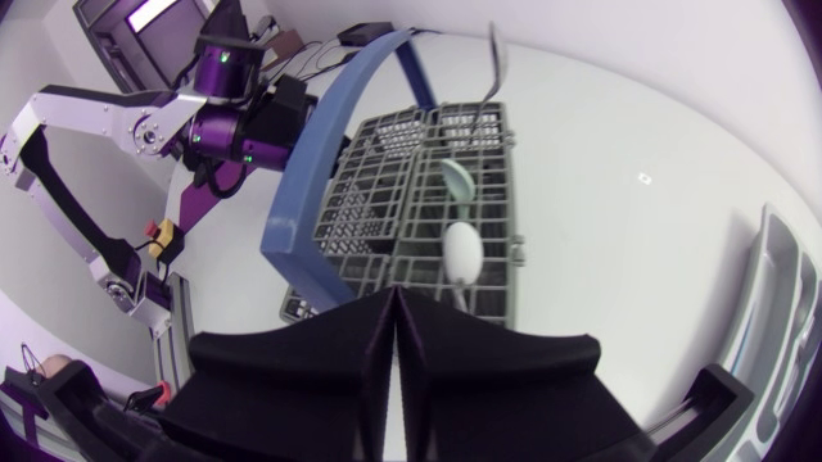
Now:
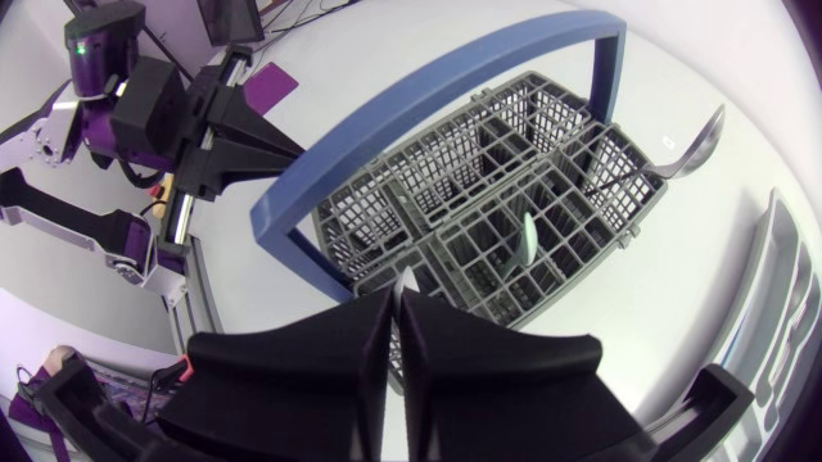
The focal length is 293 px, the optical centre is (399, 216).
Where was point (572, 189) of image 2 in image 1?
moved
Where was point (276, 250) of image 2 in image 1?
moved
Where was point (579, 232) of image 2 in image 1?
moved
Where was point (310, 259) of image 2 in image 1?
moved
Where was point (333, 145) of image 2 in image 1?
moved
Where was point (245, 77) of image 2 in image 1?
hidden
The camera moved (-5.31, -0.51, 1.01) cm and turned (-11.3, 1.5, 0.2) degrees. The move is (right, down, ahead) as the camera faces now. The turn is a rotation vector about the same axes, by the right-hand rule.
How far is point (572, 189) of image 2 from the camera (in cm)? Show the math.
Same point in image 1: it moved, so can't triangulate
Depth by eye ~ 15.2 cm
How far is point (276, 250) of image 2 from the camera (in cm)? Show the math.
Same point in image 1: it moved, so can't triangulate
Depth by eye ~ 10.3 cm
